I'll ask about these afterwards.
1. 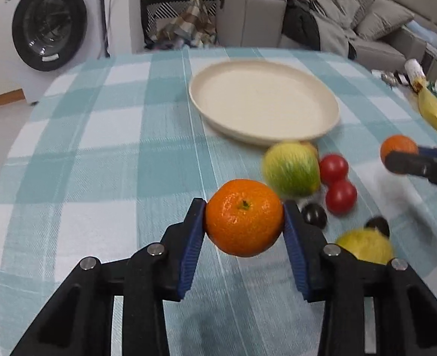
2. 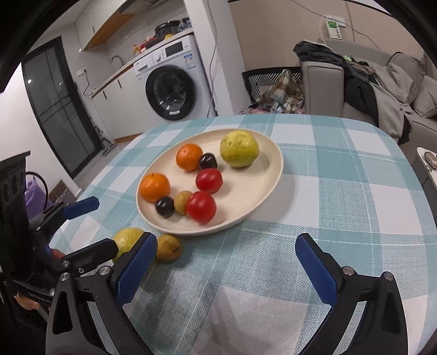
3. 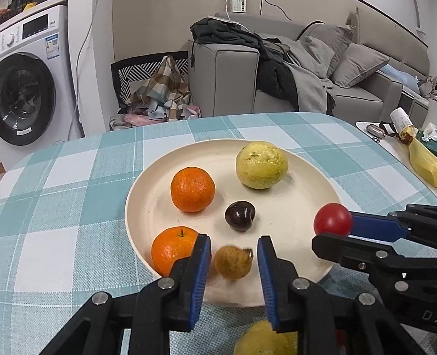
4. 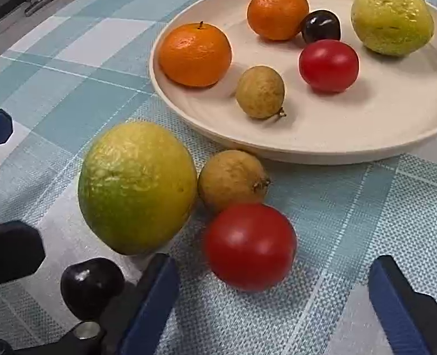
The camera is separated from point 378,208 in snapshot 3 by 26 cm.
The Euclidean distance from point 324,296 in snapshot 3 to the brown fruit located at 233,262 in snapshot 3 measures 11 cm.
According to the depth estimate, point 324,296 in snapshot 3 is 6 cm from the camera.
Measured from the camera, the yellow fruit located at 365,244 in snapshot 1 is 15 cm away.
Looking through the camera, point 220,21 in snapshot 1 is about 135 cm away.
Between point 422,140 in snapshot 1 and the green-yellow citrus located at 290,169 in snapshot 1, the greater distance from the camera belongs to point 422,140 in snapshot 1.
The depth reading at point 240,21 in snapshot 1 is 100 cm.
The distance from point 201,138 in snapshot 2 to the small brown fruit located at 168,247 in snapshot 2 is 22 cm.
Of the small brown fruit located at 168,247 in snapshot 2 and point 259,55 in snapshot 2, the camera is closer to the small brown fruit located at 168,247 in snapshot 2.
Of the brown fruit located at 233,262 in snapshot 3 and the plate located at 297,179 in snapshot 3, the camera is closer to the brown fruit.
